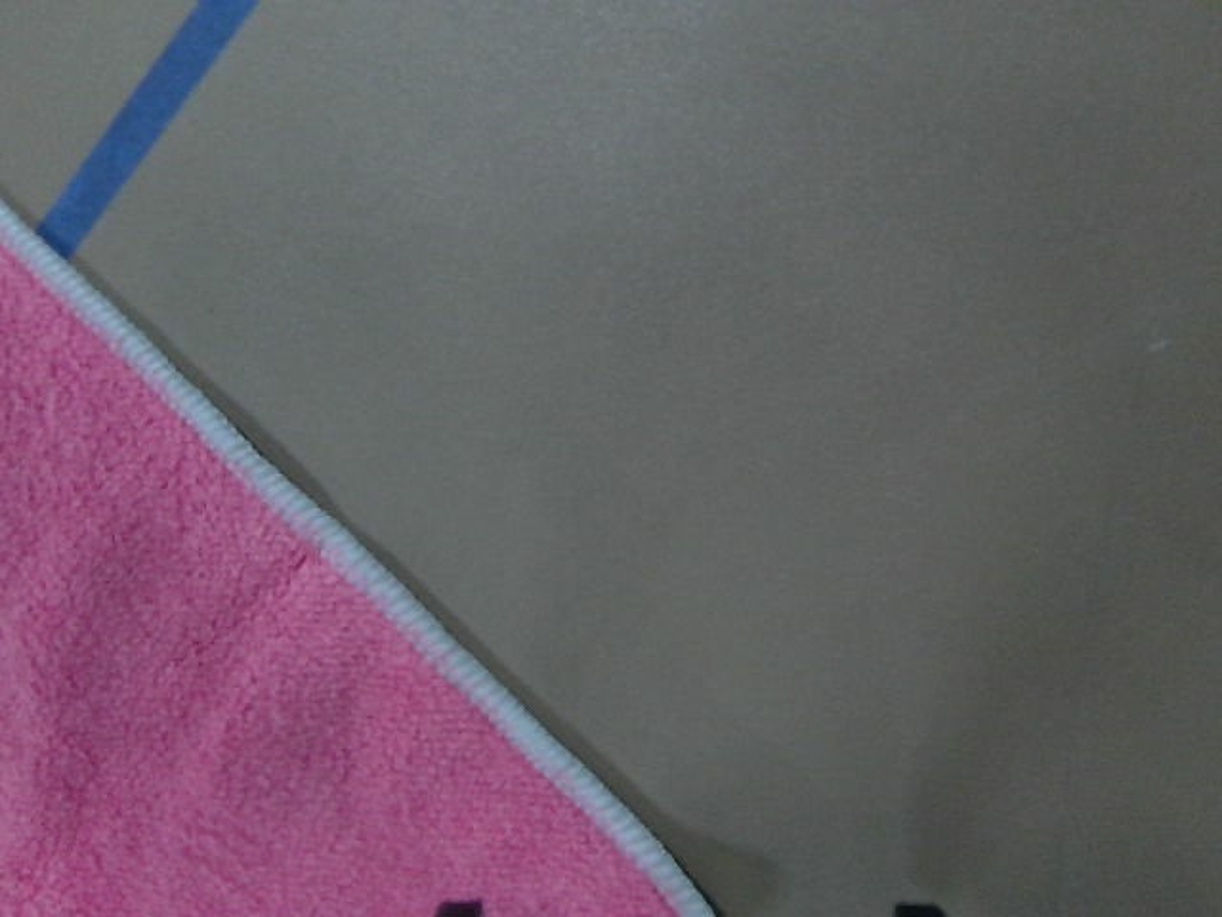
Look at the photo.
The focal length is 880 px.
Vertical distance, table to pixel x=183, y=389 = 0.000 m
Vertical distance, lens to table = 0.158 m
